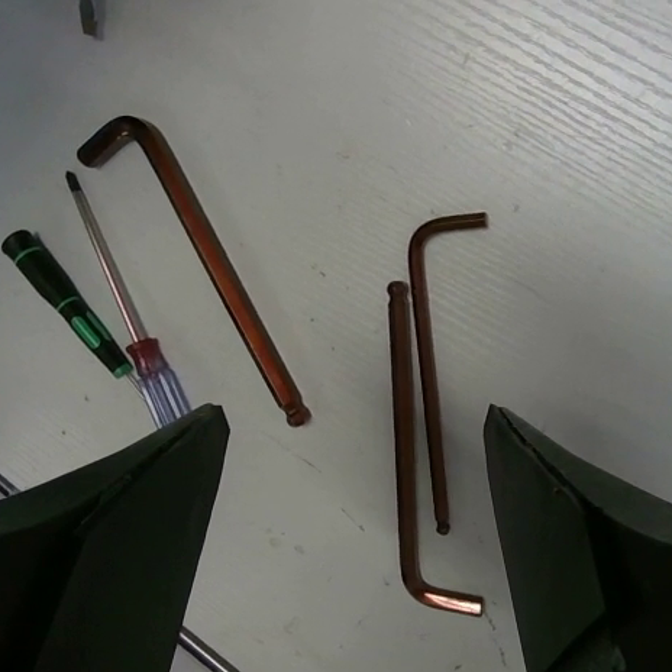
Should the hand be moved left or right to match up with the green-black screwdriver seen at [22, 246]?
Left
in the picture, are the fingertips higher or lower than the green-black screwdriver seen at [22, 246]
Lower
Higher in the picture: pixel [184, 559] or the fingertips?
The fingertips
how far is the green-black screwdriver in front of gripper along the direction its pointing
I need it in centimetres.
About 16.0 centimetres
